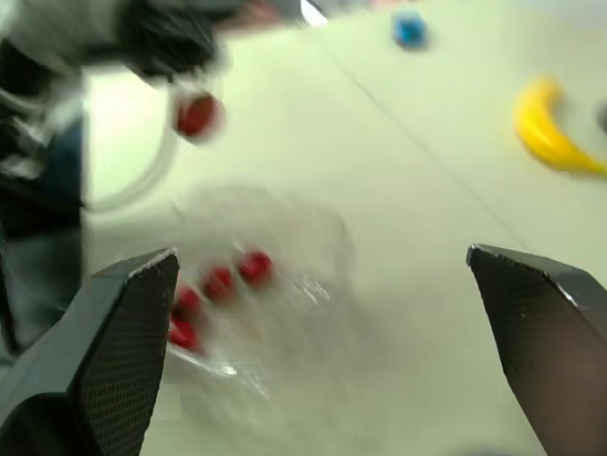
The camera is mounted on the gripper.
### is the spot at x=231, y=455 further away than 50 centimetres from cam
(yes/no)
no

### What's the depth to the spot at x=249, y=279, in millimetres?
approximately 376 millimetres

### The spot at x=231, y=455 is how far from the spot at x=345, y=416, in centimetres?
approximately 7.9 centimetres

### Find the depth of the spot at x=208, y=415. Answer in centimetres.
approximately 30.2 centimetres

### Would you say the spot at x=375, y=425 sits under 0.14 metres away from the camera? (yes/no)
no

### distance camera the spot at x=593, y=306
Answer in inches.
approximately 2.7 inches

